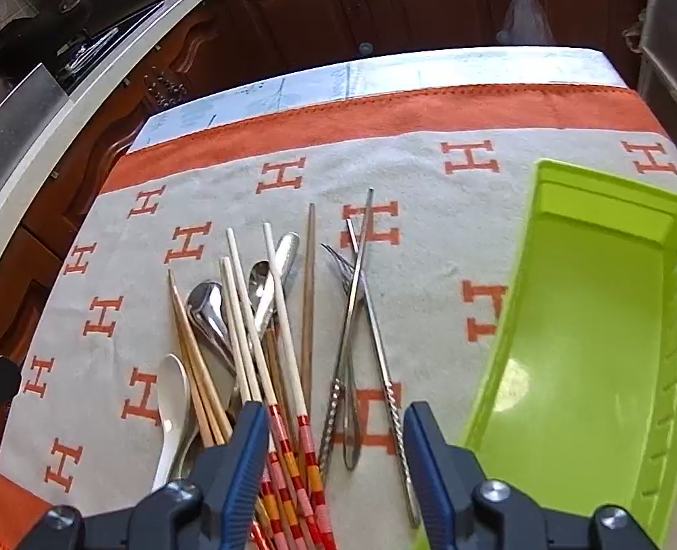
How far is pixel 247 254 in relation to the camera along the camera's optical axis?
1.118 feet

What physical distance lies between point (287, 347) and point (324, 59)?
3.287 feet

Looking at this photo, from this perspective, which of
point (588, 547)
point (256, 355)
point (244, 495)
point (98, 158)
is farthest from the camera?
point (98, 158)

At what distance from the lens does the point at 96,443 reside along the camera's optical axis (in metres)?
0.28

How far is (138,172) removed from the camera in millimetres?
486

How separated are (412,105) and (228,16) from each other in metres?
0.83

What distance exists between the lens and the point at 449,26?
35.21 inches

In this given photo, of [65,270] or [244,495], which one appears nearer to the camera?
[244,495]

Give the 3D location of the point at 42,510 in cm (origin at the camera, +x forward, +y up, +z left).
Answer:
(25.4, -20.5, 26.7)

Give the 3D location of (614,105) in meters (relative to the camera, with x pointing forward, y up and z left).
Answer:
(0.327, 0.179, -0.280)

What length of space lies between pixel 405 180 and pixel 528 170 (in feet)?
0.34

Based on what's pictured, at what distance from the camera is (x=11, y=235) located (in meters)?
0.41

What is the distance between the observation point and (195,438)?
0.821ft

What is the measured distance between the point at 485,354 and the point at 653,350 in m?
0.11

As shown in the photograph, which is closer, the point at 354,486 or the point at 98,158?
the point at 354,486

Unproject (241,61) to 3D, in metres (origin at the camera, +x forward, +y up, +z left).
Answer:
(1.003, 0.590, 0.261)

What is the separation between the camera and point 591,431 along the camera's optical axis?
7.50 inches

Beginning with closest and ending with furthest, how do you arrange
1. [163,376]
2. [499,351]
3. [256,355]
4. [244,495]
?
1. [244,495]
2. [499,351]
3. [256,355]
4. [163,376]

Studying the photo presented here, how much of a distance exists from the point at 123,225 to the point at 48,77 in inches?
14.02

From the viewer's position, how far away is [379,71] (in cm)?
46.1

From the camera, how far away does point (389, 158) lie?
35.7 centimetres

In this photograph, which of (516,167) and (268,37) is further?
(268,37)
